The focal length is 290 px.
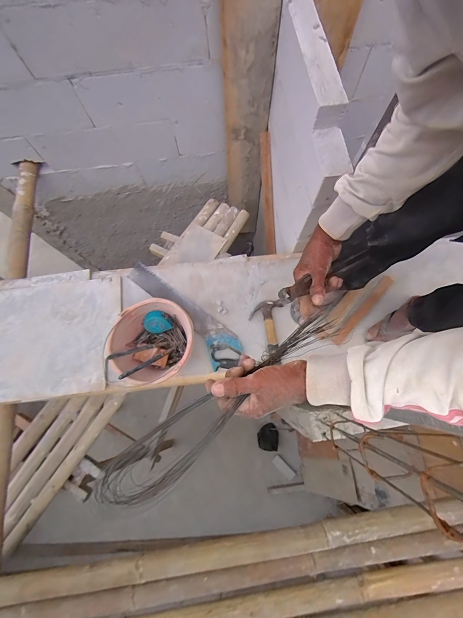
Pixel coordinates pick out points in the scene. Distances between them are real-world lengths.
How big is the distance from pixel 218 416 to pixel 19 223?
2.27 meters

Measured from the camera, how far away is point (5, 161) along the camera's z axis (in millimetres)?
1206

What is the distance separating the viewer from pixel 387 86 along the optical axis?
3.760ft

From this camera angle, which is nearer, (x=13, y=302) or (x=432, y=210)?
(x=432, y=210)

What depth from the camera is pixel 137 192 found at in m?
1.52

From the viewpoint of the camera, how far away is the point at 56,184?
1.37 metres

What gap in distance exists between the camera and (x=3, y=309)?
101.0cm

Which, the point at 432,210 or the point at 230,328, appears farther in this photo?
the point at 230,328

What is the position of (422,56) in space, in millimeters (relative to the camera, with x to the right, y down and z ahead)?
(175, -230, 240)

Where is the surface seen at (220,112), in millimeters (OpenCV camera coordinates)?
(-45, -843, 1157)

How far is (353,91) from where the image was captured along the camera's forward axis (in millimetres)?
1110

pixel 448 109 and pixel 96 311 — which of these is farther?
pixel 96 311

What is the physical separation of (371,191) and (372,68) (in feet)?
3.41

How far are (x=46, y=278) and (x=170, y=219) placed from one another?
0.94 m

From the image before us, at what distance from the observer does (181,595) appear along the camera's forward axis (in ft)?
2.85

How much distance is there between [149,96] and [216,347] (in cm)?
95.9

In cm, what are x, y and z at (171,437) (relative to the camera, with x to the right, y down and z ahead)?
(-51.8, 111.1, 259.8)

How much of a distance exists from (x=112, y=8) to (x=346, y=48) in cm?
77.0

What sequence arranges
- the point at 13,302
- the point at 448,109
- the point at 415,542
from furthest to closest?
the point at 13,302
the point at 415,542
the point at 448,109

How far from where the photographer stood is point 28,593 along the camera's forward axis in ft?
2.81

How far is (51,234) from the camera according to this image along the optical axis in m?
1.78

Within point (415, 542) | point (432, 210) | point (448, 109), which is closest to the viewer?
point (448, 109)

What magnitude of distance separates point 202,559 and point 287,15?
158.6 centimetres
